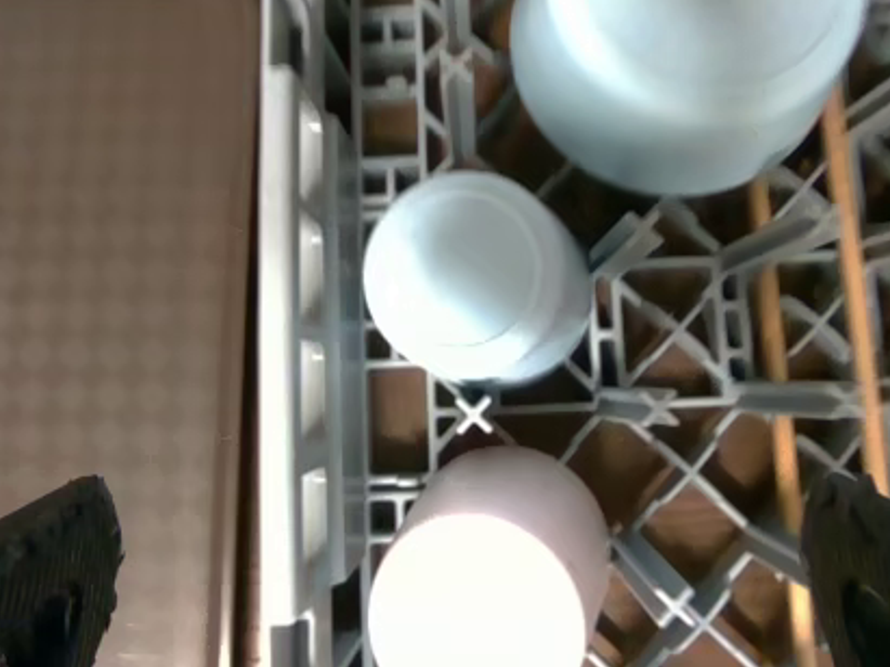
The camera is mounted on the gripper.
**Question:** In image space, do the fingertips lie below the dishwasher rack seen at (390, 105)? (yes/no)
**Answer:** yes

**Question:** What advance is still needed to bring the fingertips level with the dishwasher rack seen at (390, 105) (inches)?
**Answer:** approx. 9.3 inches

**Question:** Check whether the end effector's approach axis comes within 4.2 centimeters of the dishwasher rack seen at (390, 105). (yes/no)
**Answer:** yes

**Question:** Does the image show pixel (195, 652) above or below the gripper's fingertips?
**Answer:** below

